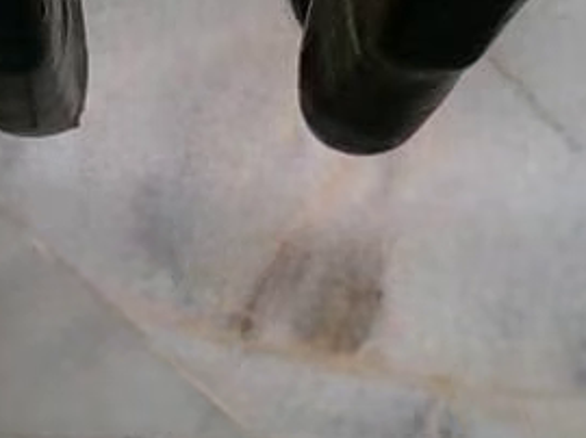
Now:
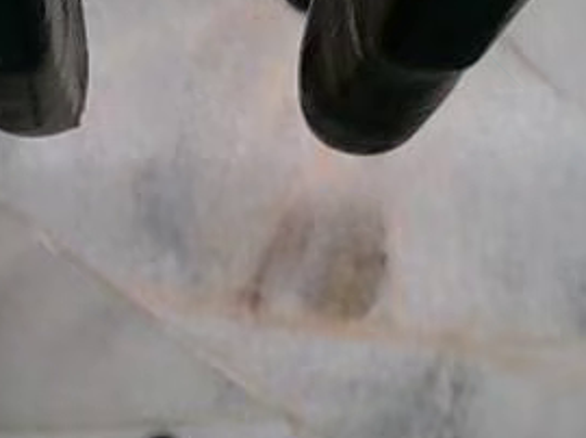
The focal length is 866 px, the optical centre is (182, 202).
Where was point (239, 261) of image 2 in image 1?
[234, 285]
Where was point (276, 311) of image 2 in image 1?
[267, 339]
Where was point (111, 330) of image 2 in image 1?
[99, 344]
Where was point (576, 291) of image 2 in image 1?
[574, 346]
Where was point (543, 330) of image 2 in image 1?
[538, 383]
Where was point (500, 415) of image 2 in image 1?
out of view
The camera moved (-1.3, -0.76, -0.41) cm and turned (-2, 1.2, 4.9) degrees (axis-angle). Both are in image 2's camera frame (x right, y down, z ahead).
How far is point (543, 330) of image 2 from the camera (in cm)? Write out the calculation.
Same point in image 1: (538, 383)
Lens distortion: small
Without the rotation = (538, 383) rotated by (2, -1.2, -4.9) degrees = (528, 321)
Shift in x = 528 - 543 = -15 px
Pixels from centre = 528 - 182 = 346 px
Depth = (focal length * move right - pixels from centre * move ahead) / shift = (866 * (-1.3) - 346 * (-0.41)) / (-15) = (-1125.8 - (-141.86)) / (-15) = -983.94 / (-15) = 65.6 cm
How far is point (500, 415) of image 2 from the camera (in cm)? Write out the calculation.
Same point in image 1: out of view, so can't triangulate
Depth: about 66.8 cm
